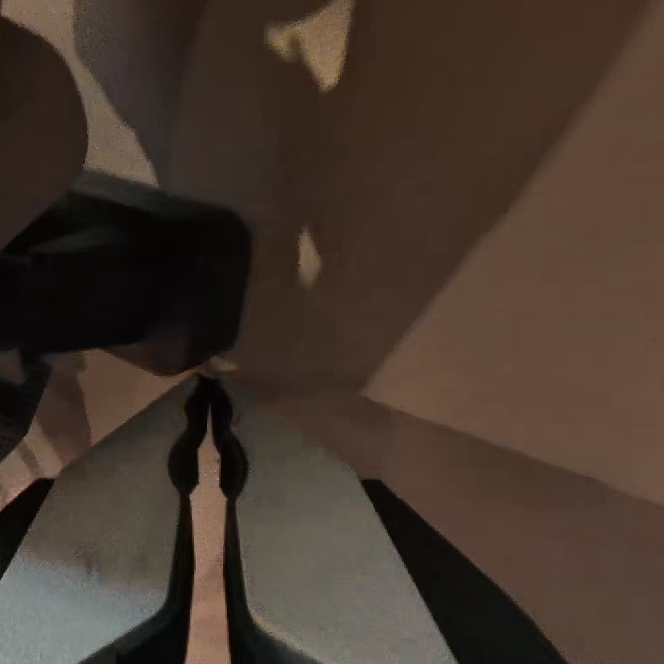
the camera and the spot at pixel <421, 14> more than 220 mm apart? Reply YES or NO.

NO

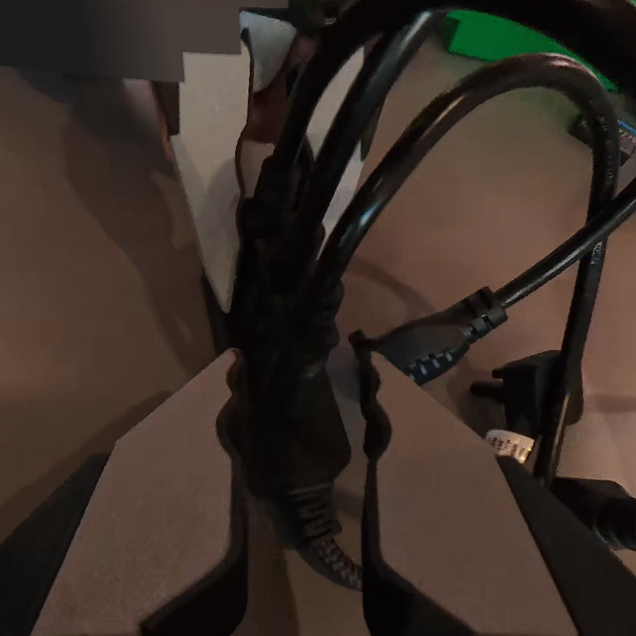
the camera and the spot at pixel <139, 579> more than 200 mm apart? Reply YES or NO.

NO

